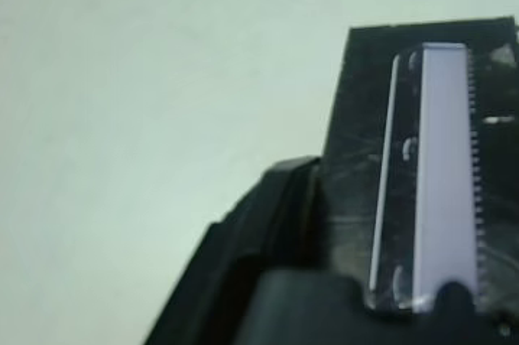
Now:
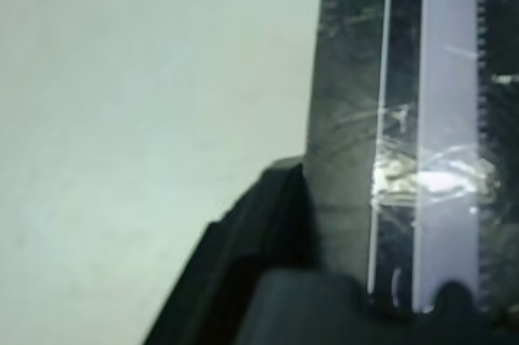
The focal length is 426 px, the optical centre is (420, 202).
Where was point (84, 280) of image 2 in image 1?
hidden
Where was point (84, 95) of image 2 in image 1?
[273, 116]
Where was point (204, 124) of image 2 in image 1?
hidden
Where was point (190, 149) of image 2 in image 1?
hidden
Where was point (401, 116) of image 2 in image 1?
moved
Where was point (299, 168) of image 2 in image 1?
on the gripper
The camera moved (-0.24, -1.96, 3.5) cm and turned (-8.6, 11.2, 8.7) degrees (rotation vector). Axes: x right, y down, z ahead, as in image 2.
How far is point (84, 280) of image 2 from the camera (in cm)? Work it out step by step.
Same point in image 1: hidden, so can't triangulate
Depth by eye ~ 11.9 cm
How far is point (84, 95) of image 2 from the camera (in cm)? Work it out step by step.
Same point in image 1: (273, 116)
Lens distortion: small
Corrected for the turn = (273, 116) rotated by (8.6, -11.2, -8.7) degrees = (144, 69)
Parallax in x = 144 - 84 = 60 px
Pixels from centre = 144 - 420 = -276 px
Depth = (focal length * move right - pixels from centre * move ahead) / parallax = (426 * (-0.24) - (-276) * 3.5) / 60 = (-102.24 - (-966)) / 60 = 863.76 / 60 = 14.4 cm
